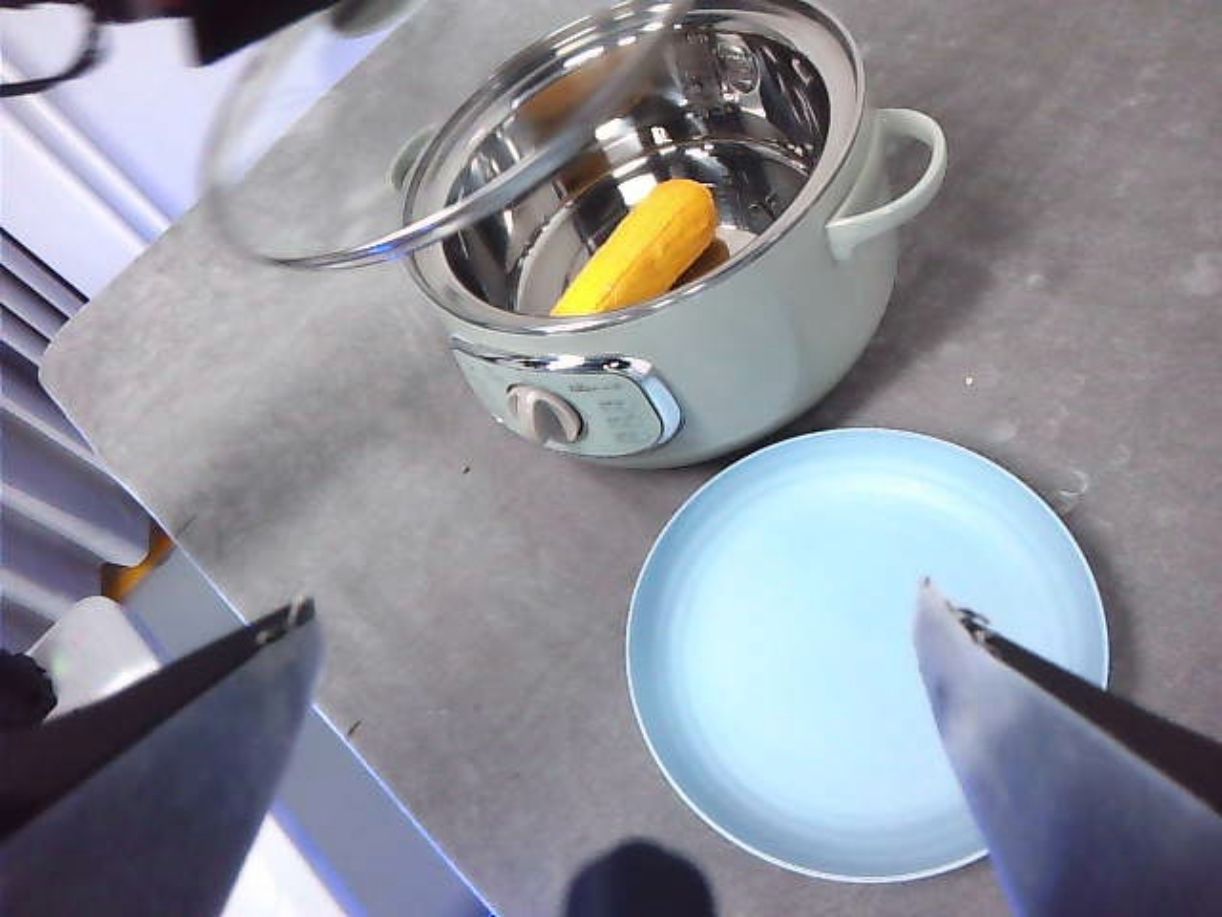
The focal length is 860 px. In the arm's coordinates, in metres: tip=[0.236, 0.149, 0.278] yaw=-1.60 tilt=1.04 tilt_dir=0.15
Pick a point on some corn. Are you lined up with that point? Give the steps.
Corn: at (640, 251)
Going straight down, the gripper lands at: (815, 914)
Offset right in the image: about -0.043 m
Offset up in the image: about 0.297 m
Image right, in the arm's axes = (cos(yaw), sin(yaw)) = (cos(-1.60), sin(-1.60)) = (-0.029, -1.000)
Image up, in the arm's axes = (-sin(yaw), cos(yaw)) = (1.000, -0.029)
Move = offset right * image right + offset up * image up = -0.043 * (-0.029, -1.000) + 0.297 * (1.000, -0.029) = (0.298, 0.034) m
Goal = tip + move = (0.236, 0.149) + (0.298, 0.034) = (0.534, 0.183) m
Distance to move = sqrt(0.298^2 + 0.034^2) = 0.300 m
Lined up (within 0.02 m)? 0.300 >= 0.02, so no
